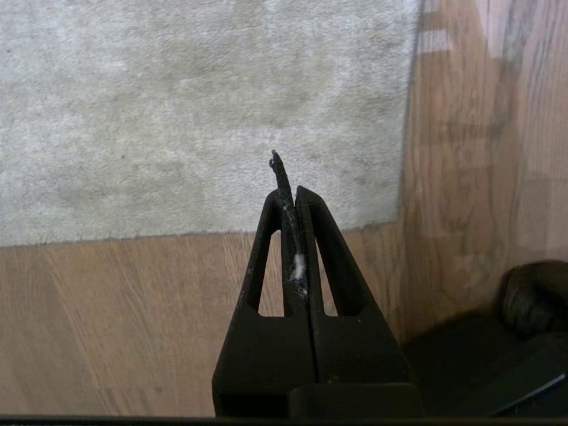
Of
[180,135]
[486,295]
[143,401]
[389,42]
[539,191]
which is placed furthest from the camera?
[143,401]

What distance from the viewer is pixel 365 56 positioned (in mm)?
406

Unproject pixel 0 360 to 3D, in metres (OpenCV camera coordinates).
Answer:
(-0.469, 0.244, 0.595)

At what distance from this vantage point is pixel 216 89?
0.423 m

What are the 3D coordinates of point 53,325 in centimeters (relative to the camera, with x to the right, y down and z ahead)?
(-35.8, 17.5, 56.7)

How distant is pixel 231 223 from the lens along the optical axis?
1.587ft

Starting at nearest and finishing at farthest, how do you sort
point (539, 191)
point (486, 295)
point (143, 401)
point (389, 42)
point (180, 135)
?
point (389, 42) → point (180, 135) → point (539, 191) → point (486, 295) → point (143, 401)

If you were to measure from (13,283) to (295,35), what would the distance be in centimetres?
52.1

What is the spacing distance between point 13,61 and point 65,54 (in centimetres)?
6.2

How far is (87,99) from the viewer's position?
0.423 meters

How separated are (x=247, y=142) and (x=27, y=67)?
258mm

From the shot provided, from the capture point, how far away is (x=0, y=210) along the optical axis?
0.479 meters

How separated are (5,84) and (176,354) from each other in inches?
17.06

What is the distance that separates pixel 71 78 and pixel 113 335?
378mm

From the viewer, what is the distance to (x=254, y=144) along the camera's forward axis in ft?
1.465

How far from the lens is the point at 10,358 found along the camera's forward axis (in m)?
0.594

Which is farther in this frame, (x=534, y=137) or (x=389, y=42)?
(x=534, y=137)

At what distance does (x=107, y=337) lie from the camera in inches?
22.67

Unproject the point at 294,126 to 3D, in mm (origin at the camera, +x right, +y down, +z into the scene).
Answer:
(10, -98, 435)

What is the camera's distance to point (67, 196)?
18.55 inches

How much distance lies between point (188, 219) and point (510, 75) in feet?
1.339

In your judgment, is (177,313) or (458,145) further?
(177,313)

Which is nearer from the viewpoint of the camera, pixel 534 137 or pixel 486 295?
pixel 534 137
